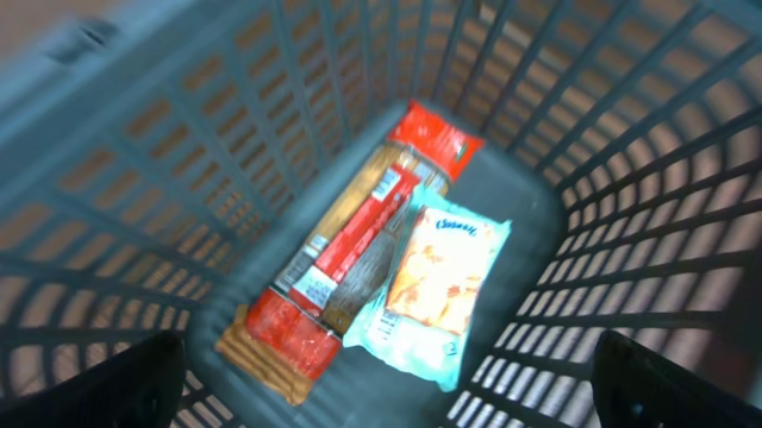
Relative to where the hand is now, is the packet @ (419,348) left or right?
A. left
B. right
B
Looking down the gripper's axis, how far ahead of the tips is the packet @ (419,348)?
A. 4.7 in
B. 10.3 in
A
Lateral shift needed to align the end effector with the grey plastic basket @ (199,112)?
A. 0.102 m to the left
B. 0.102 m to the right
A
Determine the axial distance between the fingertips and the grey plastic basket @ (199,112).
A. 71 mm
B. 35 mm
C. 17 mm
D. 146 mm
D
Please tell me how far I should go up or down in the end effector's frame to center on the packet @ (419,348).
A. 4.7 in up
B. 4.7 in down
B
